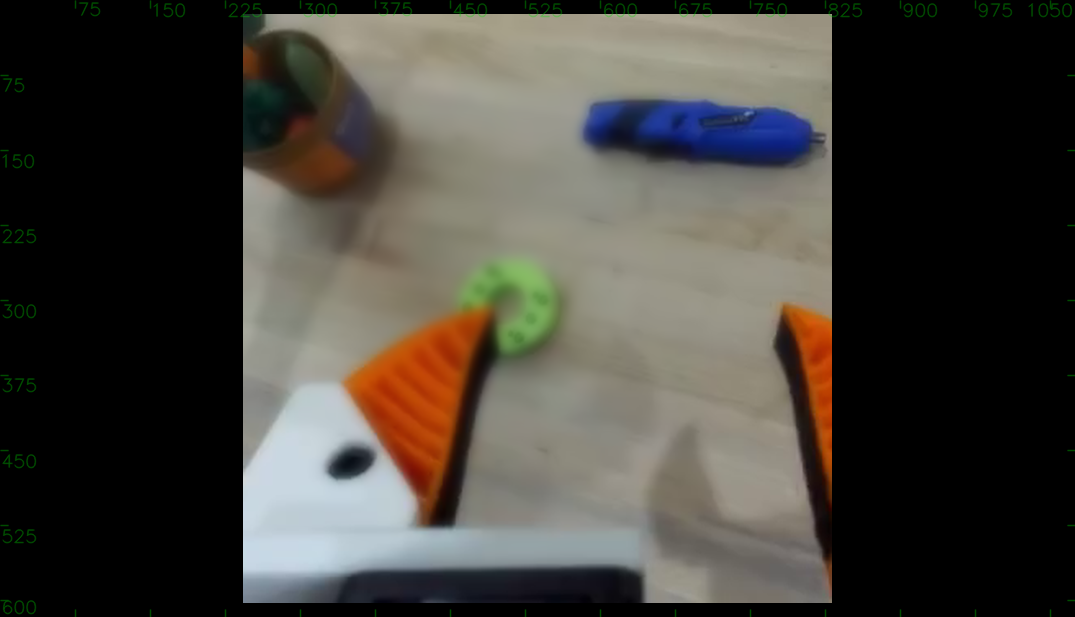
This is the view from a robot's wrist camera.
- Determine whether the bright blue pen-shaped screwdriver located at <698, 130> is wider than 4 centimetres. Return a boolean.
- True
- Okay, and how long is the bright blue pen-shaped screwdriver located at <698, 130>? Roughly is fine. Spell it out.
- Twenty-two centimetres
